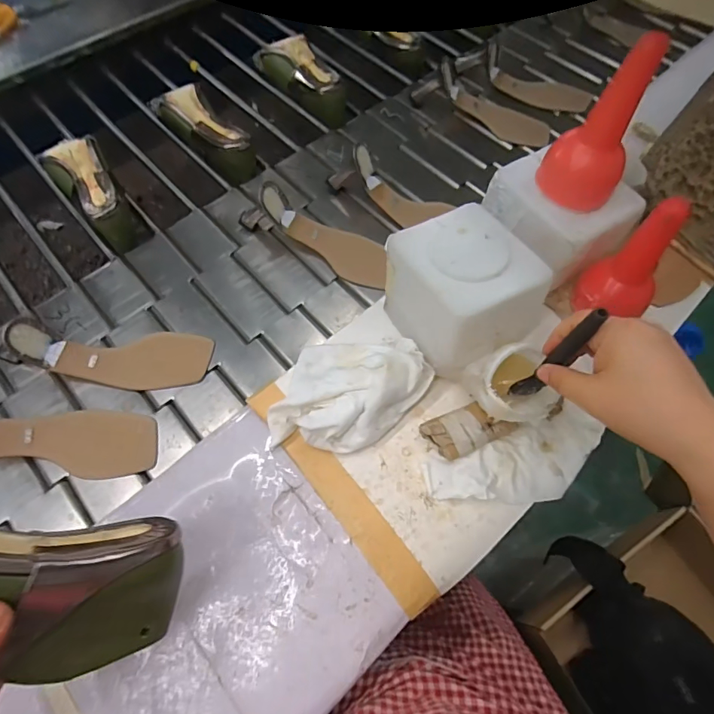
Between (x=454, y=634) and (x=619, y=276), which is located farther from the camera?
(x=454, y=634)

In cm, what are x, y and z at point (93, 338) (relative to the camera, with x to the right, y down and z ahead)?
(-32.1, -2.2, 54.3)

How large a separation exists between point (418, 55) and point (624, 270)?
60.8 centimetres

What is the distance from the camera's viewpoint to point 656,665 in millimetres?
521

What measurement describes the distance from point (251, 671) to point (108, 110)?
880 mm

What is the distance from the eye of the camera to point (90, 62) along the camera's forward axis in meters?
0.789

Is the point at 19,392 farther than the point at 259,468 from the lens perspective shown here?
Yes

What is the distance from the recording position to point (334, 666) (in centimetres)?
36.0

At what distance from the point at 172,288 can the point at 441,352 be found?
1.224 feet

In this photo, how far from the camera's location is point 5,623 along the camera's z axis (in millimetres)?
230

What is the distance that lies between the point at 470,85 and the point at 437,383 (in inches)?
24.50

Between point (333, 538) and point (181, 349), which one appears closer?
point (333, 538)

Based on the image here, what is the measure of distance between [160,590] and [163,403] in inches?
9.65

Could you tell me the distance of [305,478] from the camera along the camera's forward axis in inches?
16.32

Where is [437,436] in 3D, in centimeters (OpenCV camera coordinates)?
(7.7, 7.5, 42.3)

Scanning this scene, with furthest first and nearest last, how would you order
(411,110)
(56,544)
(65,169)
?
(411,110), (65,169), (56,544)

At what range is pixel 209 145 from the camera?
2.195 feet

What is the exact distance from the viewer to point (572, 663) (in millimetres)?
567

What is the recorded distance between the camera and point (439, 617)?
505mm

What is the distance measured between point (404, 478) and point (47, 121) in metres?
0.814

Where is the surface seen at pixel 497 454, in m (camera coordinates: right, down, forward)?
(0.136, 0.094, 0.430)

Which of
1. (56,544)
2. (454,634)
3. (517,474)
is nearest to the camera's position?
(56,544)

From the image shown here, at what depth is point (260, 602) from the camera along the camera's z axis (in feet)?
1.255
